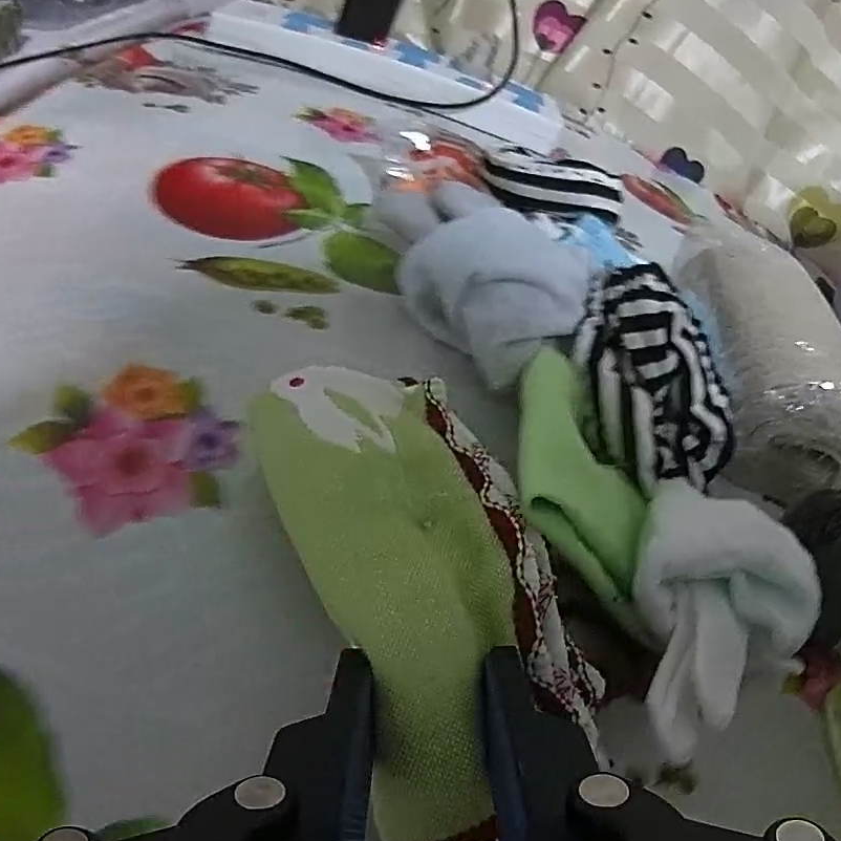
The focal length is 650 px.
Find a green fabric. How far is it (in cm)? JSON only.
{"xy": [397, 547], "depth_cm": 12.1}
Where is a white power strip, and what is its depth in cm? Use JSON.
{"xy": [525, 116], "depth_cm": 37.9}
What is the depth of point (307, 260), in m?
0.225
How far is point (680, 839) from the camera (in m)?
0.066
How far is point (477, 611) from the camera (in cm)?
12.4
